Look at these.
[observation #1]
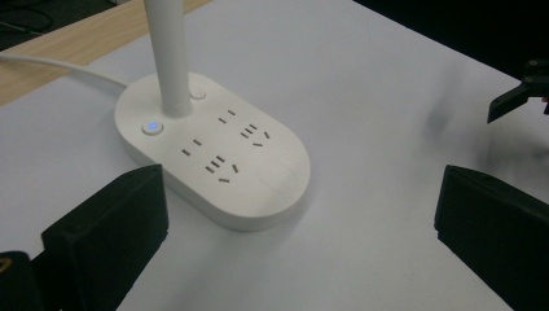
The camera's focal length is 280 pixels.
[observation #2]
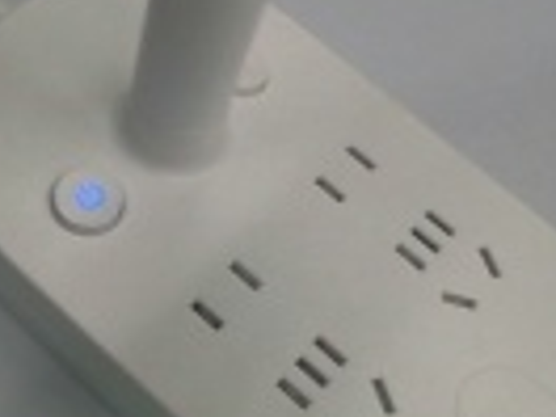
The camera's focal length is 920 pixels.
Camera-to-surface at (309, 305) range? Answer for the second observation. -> 20.0 centimeters
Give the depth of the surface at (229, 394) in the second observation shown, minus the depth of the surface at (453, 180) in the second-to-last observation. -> 10.6 centimeters
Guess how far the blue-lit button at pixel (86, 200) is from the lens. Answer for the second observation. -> 19.5 centimeters
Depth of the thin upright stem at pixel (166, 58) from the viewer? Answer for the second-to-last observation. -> 18.9 centimeters
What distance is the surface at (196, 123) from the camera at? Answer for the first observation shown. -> 23.6 centimeters
